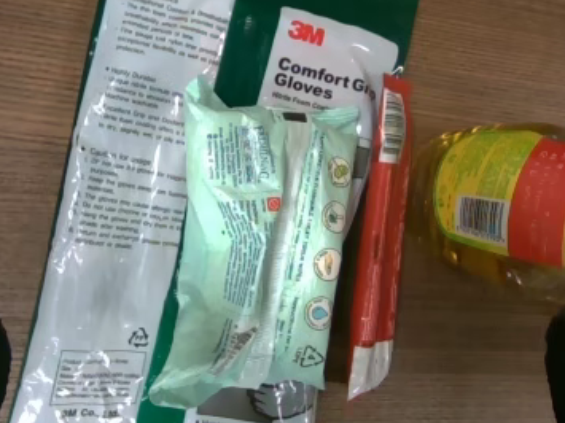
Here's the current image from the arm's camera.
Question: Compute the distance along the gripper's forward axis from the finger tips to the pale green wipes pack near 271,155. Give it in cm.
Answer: 10.4

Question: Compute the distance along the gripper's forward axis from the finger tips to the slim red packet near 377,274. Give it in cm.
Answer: 11.4

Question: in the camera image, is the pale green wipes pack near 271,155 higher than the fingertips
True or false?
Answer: true

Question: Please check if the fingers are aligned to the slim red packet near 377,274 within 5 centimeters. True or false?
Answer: false

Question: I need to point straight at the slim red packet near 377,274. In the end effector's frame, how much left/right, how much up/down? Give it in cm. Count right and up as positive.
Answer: [4.5, -7.7]

